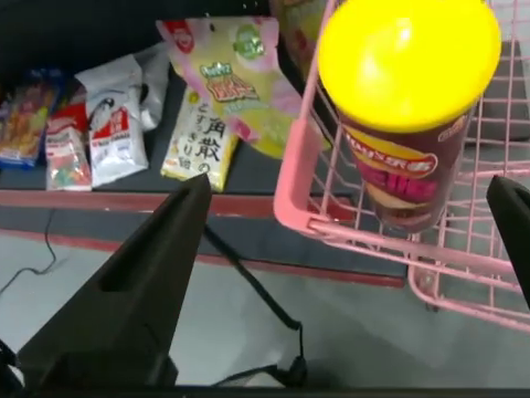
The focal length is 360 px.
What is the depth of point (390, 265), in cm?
81.0
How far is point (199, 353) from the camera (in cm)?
107.2
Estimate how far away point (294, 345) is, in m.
0.962
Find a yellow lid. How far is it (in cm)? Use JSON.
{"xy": [411, 50], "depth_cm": 13.0}
